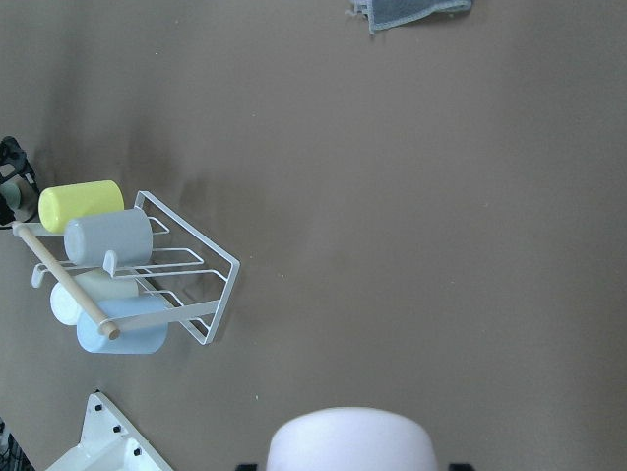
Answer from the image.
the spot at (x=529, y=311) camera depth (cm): 39.7
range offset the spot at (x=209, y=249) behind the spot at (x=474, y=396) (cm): 20.4
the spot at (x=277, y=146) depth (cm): 55.4
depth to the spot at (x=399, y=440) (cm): 16.3
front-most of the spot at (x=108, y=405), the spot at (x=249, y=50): spot at (x=249, y=50)
